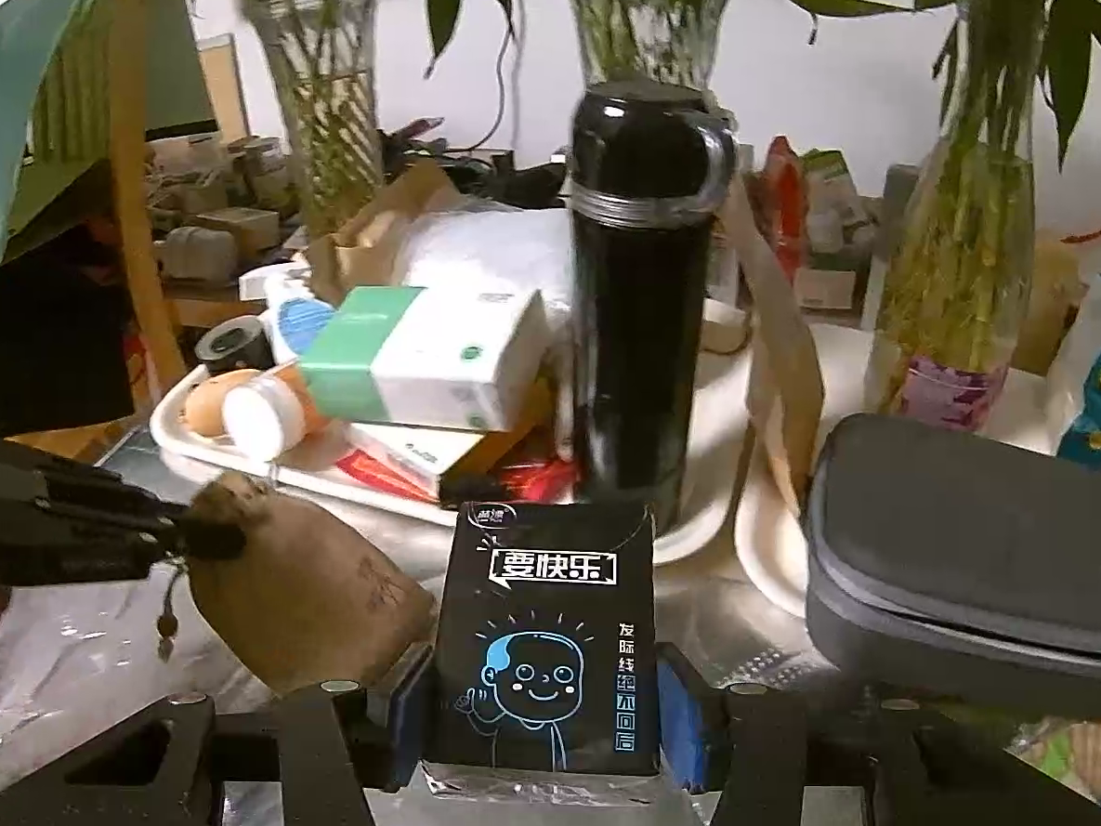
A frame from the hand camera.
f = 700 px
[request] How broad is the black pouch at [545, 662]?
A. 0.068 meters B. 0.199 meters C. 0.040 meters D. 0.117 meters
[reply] C. 0.040 meters
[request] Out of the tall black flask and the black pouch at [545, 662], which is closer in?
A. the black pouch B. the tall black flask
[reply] A. the black pouch
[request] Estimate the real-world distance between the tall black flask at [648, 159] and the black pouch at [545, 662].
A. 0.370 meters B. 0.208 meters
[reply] B. 0.208 meters
